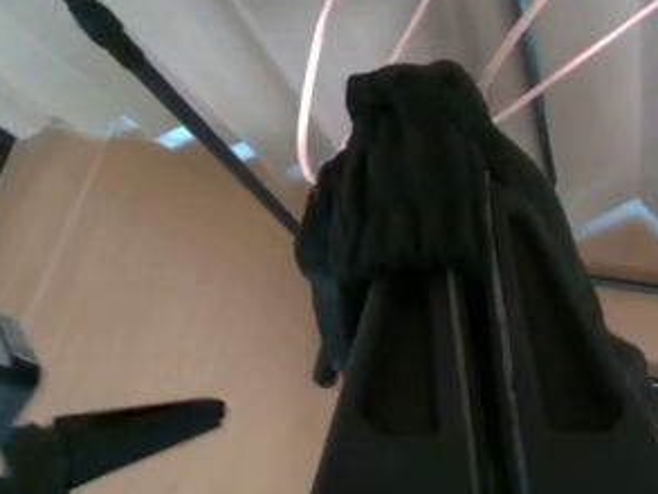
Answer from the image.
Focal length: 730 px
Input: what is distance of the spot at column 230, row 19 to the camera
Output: 98.0 cm
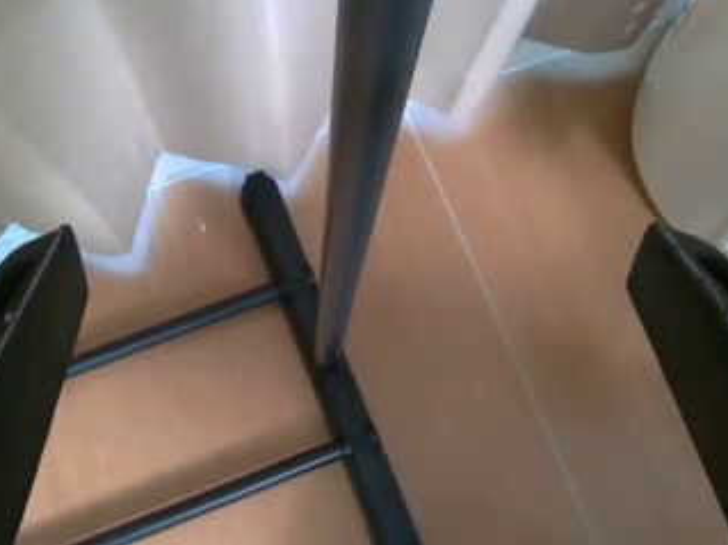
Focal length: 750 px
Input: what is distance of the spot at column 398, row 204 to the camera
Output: 81.2 cm
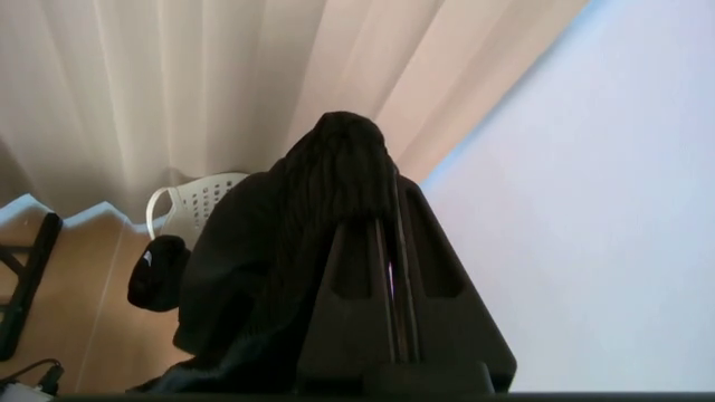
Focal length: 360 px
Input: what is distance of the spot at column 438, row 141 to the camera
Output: 91.6 cm
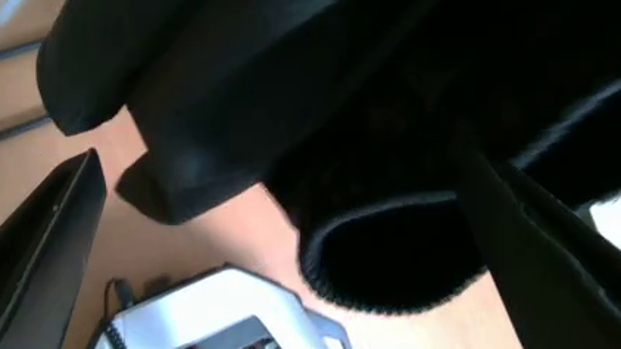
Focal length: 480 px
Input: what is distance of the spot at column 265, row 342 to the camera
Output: 93.2 cm
